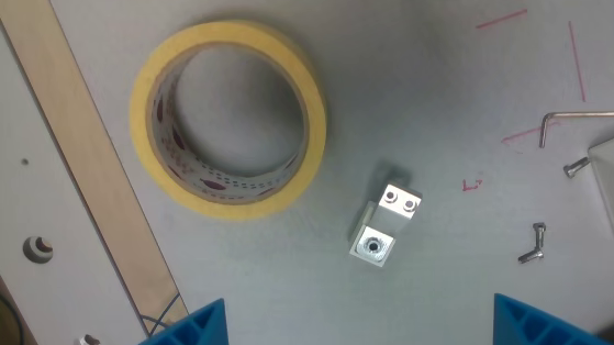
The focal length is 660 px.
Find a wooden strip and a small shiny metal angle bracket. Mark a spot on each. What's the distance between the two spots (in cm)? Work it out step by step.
Wooden strip: pixel (93, 148), depth ≈ 39.5 cm
Small shiny metal angle bracket: pixel (384, 224), depth ≈ 38.9 cm
Difference in the image plane ≈ 17.7 cm
Depth difference = 39.5 − 38.9 = 0.6 cm
Total distance = √(difference in the image plane² + depth difference²) = √(17.7² + 0.6²) = 17.7 cm
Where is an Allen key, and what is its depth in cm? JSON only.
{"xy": [581, 114], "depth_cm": 39.1}
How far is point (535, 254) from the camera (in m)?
0.423
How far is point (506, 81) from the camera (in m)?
0.384
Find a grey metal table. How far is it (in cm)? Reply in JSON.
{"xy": [361, 128], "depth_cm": 39.2}
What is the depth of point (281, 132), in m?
0.391
